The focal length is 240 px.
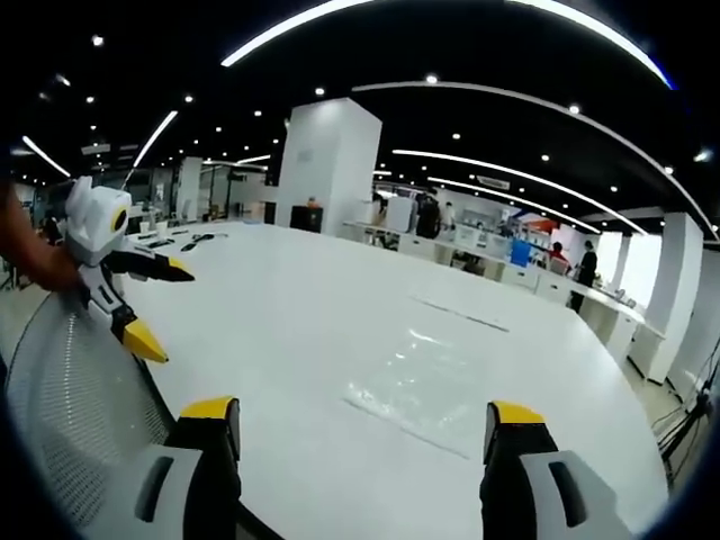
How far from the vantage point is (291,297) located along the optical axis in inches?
20.19

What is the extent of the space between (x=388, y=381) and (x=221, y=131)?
5.424 meters

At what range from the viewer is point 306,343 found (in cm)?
36.0

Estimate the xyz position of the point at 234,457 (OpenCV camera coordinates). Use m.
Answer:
(-0.047, 0.062, 0.062)

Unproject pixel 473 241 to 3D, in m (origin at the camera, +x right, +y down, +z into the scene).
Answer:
(1.170, -0.505, 2.249)

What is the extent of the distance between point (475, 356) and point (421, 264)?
2.467 feet

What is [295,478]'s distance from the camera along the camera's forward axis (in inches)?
6.00

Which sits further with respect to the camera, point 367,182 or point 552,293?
point 367,182

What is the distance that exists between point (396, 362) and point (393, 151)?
5400 millimetres

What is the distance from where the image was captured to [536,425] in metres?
0.064

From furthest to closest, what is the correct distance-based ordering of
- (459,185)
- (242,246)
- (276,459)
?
1. (459,185)
2. (242,246)
3. (276,459)

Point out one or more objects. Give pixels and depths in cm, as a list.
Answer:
- bag (433, 377): 32.5 cm

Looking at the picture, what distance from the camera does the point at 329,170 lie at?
2.584m

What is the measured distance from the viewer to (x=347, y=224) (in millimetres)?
2808

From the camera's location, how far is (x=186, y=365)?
0.800ft

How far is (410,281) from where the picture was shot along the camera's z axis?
784mm

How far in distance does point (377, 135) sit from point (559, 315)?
3.397 m

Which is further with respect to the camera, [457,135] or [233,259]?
[457,135]
